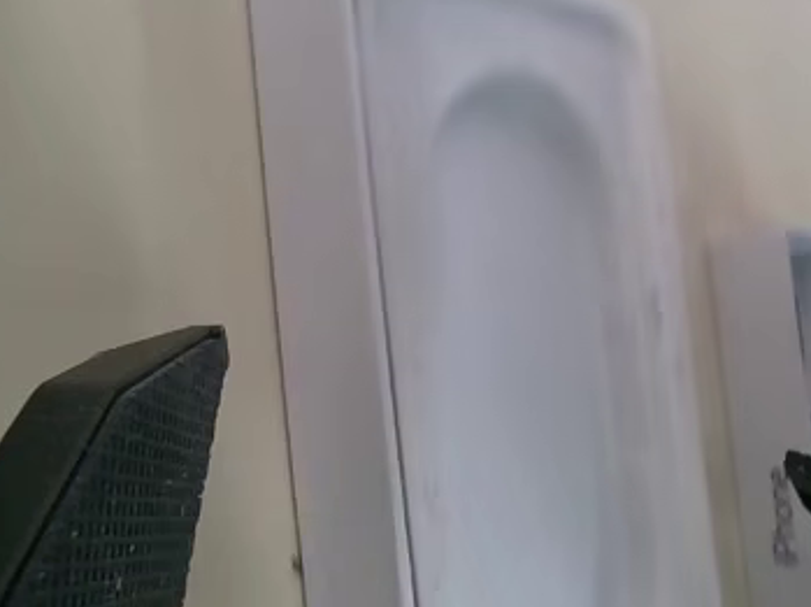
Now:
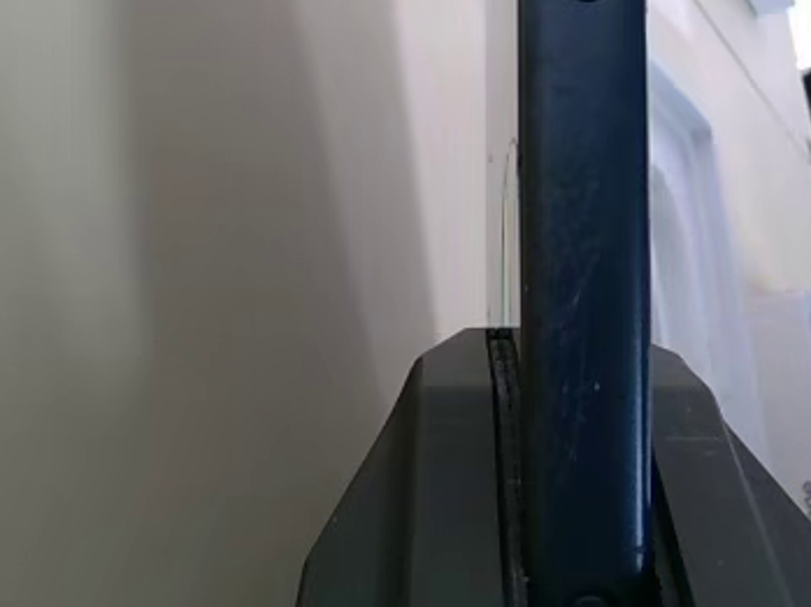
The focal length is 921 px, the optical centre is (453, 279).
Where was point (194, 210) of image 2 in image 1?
out of view
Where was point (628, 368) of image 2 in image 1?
on the gripper
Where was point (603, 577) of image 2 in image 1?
out of view
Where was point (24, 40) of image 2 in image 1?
out of view
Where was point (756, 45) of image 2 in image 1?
out of view
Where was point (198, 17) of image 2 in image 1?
out of view
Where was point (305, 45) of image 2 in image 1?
out of view
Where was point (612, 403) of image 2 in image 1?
on the gripper
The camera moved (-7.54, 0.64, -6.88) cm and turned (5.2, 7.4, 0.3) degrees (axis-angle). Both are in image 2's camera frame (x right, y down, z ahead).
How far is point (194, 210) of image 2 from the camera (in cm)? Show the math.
Same point in image 1: out of view, so can't triangulate
Estimated depth: about 10.9 cm
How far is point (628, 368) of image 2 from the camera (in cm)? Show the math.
Same point in image 1: it moves with the camera, so can't triangulate
Estimated depth: about 6.3 cm
